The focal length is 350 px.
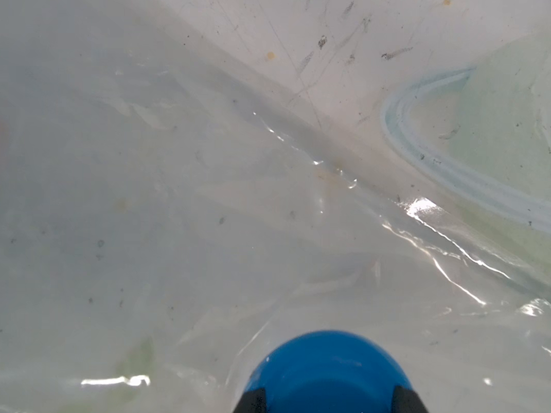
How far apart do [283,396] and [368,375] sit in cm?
2.1

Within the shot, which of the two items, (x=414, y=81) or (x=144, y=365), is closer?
(x=144, y=365)

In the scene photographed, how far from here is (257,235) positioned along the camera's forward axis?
0.188m

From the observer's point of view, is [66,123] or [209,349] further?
[66,123]

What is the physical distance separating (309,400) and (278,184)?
124 millimetres

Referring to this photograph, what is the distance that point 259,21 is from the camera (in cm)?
21.6

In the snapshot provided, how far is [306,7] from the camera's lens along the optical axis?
0.217 metres

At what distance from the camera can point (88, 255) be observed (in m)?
0.190

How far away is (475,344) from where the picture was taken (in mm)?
171

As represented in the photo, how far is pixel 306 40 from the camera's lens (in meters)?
0.212

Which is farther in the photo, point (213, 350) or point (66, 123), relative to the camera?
point (66, 123)

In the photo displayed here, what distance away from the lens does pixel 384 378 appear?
0.083m

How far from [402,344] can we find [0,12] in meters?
0.282

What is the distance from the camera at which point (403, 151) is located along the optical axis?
19.5 centimetres

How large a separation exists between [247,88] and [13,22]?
0.136m

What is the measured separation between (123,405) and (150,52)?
0.174m

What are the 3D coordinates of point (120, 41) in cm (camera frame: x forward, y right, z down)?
(21.5, -8.8, -9.0)

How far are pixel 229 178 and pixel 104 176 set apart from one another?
0.064 meters

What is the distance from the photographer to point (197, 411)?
17.2 centimetres

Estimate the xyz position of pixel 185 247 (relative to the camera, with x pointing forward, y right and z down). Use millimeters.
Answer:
(189, -44, 19)

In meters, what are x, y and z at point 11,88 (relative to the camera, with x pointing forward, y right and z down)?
(0.211, -0.140, -0.061)
